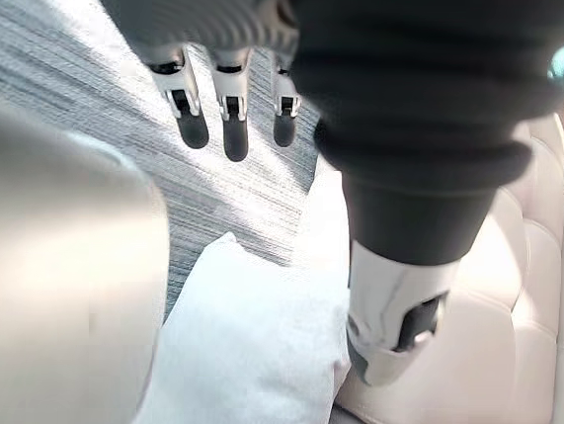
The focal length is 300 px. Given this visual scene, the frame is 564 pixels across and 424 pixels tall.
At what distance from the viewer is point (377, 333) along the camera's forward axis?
0.298ft

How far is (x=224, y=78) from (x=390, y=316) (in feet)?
0.407

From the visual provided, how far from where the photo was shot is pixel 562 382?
1.785 feet

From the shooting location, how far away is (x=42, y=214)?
8.3 cm

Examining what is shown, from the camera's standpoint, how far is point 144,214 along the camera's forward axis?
0.125 m

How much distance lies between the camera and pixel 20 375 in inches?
3.07

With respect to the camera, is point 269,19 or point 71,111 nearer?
point 269,19

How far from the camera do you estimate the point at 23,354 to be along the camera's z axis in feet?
0.256

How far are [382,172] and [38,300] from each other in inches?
3.70

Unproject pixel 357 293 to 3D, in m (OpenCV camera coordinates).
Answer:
(0.021, 0.023, 0.085)

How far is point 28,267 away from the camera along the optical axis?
0.258ft

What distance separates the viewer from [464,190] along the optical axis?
0.203ft

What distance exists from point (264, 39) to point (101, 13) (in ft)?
1.971

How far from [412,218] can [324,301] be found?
334 millimetres

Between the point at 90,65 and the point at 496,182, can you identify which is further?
the point at 90,65

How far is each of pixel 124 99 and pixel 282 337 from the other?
462 mm

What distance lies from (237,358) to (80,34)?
1.814ft

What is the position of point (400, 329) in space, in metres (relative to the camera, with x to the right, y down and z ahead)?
(0.035, 0.035, 0.087)

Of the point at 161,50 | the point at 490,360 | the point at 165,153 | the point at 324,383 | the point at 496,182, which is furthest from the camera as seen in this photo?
the point at 165,153

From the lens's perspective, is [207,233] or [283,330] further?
[207,233]

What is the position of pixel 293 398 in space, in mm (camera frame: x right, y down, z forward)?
(13, 211, 338)

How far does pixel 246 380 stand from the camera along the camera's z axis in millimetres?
371

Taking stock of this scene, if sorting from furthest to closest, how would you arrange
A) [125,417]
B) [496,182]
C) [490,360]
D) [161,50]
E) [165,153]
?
[165,153] > [490,360] > [125,417] > [161,50] > [496,182]
